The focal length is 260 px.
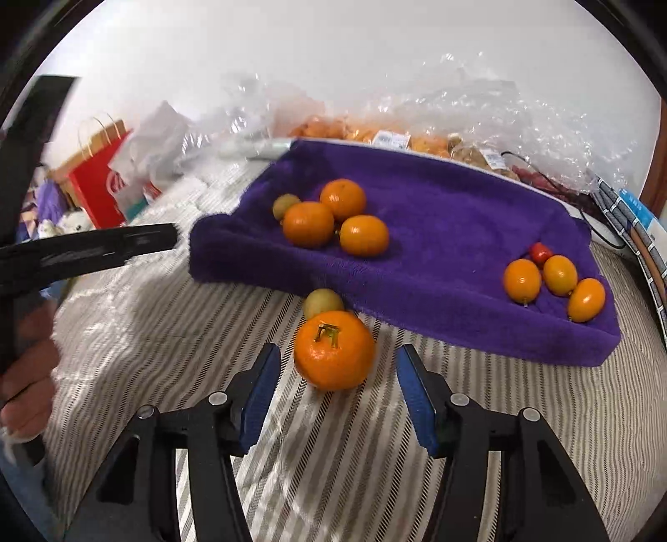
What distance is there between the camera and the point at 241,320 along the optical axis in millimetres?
166

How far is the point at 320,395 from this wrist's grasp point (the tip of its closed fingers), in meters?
0.027

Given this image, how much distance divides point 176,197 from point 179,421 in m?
0.339

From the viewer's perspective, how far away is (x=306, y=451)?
0.363 feet

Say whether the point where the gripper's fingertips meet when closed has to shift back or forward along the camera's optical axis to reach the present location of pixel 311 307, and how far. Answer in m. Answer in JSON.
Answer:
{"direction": "forward", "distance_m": 0.023}

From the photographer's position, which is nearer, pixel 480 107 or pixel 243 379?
pixel 243 379

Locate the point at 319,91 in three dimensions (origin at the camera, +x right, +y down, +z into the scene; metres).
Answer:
(-0.036, -0.358, 0.378)

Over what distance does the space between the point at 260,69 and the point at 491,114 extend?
437 millimetres

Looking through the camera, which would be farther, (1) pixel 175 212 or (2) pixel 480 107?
(2) pixel 480 107

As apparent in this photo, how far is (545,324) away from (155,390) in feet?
0.815

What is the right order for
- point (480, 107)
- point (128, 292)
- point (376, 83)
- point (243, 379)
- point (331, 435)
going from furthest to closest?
point (376, 83), point (480, 107), point (128, 292), point (331, 435), point (243, 379)

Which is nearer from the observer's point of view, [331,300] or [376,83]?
[331,300]

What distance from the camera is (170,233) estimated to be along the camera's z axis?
14.7 cm

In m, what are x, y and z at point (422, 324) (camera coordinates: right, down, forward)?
(0.051, 0.025, 0.149)

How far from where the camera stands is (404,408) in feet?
0.412

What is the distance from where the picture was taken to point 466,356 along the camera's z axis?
144mm

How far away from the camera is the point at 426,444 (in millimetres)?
70

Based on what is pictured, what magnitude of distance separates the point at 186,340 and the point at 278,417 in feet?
0.284

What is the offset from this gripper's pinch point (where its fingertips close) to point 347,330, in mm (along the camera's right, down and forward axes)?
(3, -14, -9)

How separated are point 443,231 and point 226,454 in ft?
0.750

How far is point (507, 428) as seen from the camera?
0.199 feet

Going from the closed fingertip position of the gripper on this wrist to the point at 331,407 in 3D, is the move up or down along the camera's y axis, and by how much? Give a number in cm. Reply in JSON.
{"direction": "down", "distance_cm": 3.0}

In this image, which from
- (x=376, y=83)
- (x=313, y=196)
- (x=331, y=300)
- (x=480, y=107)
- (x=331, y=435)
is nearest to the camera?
(x=331, y=435)

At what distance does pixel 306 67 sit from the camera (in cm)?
34.9

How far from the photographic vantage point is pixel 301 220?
0.190 metres

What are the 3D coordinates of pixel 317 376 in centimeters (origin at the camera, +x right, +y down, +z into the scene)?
(-1.0, 4.4, 11.5)

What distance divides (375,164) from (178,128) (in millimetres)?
418
